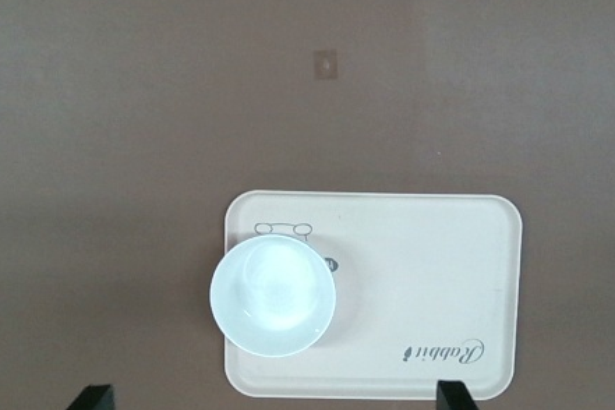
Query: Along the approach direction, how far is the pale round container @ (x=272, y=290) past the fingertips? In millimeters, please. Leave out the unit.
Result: 383
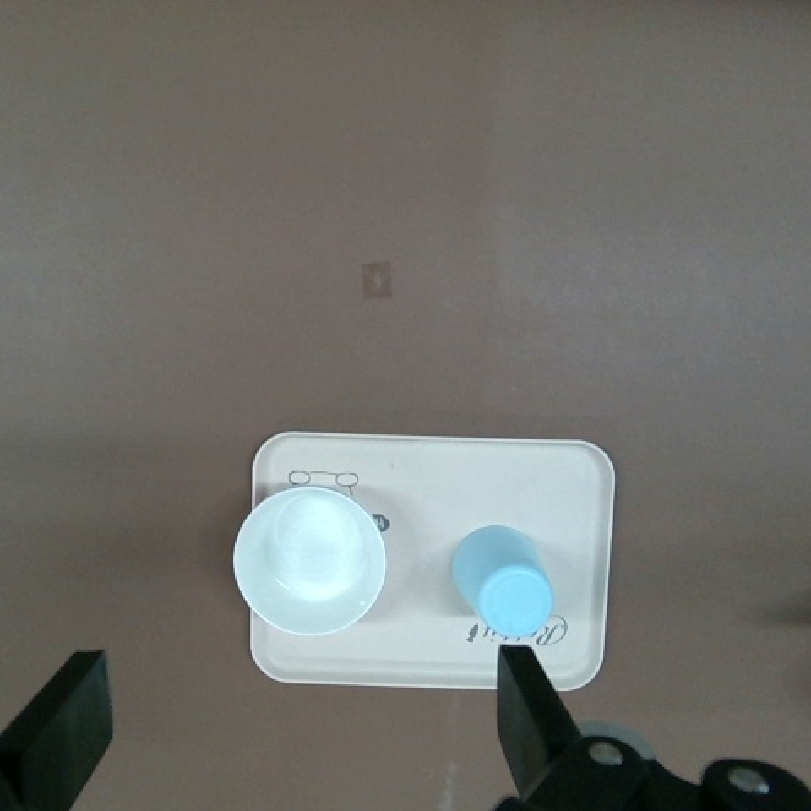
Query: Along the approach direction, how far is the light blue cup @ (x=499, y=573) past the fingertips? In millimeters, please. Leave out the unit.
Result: 313
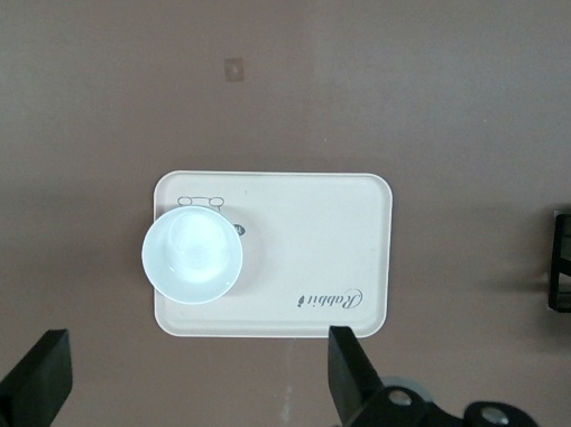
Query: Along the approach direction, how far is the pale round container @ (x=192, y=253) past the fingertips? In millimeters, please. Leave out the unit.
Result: 384
